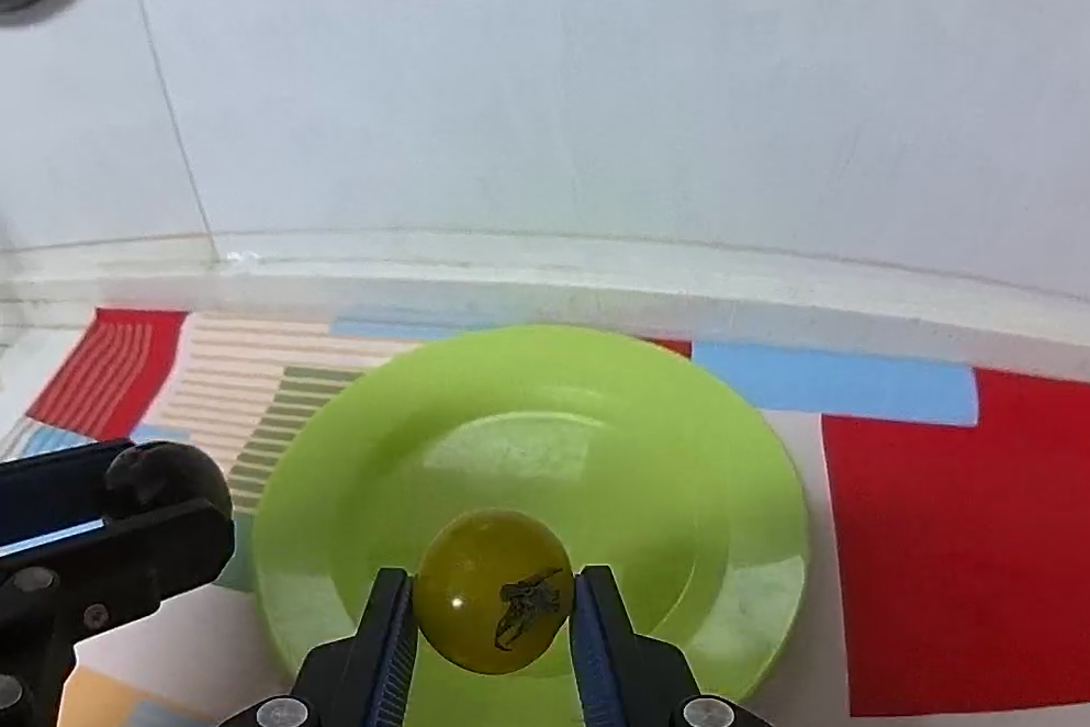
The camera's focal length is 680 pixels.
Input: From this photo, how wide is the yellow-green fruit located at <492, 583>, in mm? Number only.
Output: 26
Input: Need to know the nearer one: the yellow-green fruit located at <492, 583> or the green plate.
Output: yellow-green fruit
